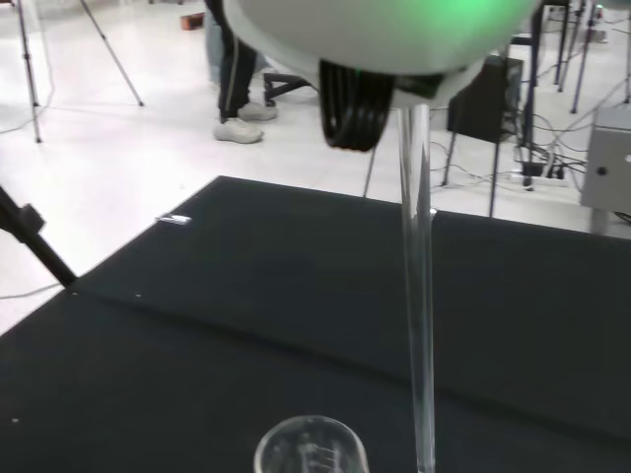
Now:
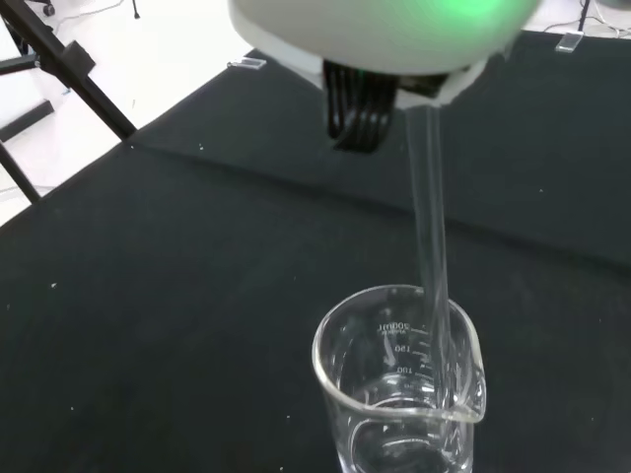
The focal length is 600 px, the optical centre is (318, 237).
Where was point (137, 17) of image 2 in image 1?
[38, 141]
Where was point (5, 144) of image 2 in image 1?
out of view
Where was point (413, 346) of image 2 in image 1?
[322, 461]
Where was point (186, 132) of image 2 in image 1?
[123, 281]
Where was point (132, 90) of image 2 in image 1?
hidden
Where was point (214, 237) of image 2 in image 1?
[154, 376]
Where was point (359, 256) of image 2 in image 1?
[275, 390]
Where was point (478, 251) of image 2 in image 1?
[365, 384]
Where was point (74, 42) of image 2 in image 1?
[28, 205]
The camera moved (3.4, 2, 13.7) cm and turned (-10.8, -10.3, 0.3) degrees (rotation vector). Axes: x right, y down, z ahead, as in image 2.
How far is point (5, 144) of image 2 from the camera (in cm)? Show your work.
Same point in image 1: out of view, so can't triangulate
Depth by eye ≈ 226.0 cm
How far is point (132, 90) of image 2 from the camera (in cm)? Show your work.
Same point in image 1: hidden, so can't triangulate
Depth by eye ≈ 244.9 cm
